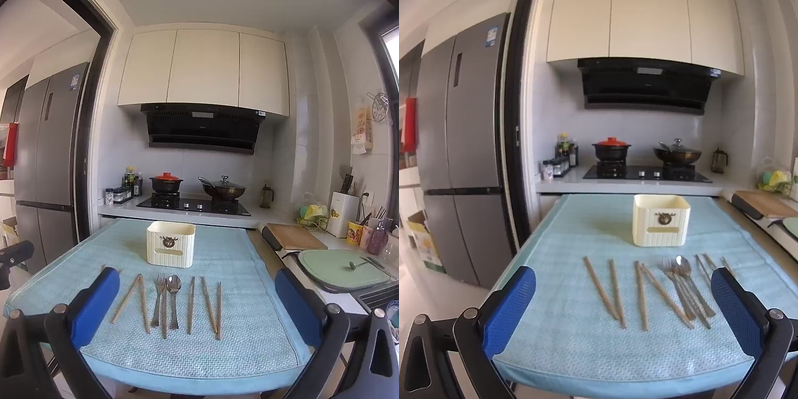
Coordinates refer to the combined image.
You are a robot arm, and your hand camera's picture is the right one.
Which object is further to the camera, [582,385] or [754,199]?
[754,199]

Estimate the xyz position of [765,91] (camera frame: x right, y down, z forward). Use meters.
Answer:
(0.988, -0.691, 0.850)

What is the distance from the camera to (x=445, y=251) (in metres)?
1.319

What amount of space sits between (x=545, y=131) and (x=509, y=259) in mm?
823

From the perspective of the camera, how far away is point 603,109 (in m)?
1.488

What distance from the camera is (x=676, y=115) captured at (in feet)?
4.708

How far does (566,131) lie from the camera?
5.115ft

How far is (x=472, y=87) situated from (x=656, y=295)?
1.309 meters

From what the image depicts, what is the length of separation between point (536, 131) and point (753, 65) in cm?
136.7

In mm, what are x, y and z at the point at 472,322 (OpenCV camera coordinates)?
(-52, 47, 62)

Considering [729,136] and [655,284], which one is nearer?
[655,284]

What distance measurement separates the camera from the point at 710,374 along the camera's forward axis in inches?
8.30

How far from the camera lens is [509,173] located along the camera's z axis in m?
1.026

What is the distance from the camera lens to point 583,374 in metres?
0.243

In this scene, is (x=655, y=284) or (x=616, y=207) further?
(x=616, y=207)

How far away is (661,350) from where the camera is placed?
27.2 centimetres

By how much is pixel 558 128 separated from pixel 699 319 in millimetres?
1483
